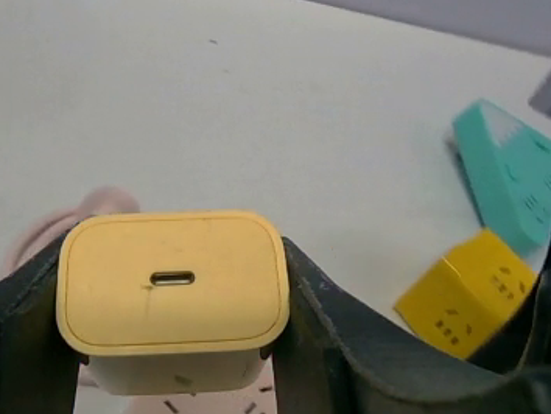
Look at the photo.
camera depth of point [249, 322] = 4.2 inches
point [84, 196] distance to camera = 14.6 inches
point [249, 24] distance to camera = 22.3 inches
